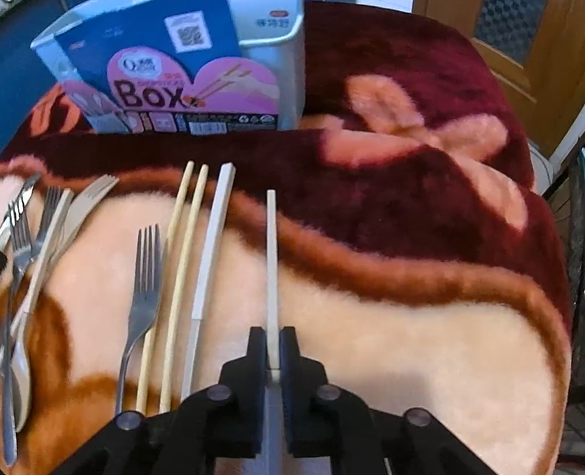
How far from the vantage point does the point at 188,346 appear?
0.12 metres

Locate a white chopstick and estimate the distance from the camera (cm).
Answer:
(271,264), 13.7 cm

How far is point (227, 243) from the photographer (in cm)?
14.7

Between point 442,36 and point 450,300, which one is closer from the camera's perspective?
point 450,300

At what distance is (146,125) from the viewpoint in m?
0.19

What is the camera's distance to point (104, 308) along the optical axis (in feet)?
0.43

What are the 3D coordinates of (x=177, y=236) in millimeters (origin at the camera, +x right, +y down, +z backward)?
(-61, -1, -150)

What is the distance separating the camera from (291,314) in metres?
0.13

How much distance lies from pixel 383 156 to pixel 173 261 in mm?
132

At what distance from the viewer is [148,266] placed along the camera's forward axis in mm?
138

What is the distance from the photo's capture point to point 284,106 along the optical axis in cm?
17.2

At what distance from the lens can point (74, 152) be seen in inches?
7.79

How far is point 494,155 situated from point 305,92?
0.16m

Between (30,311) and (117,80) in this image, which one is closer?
(30,311)

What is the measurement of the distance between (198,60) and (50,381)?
19.9cm

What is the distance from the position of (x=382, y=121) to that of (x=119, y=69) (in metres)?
0.19

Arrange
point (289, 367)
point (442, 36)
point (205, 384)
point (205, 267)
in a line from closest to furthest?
point (289, 367)
point (205, 384)
point (205, 267)
point (442, 36)

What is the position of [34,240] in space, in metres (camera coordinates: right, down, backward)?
(-0.188, -0.003, -0.156)
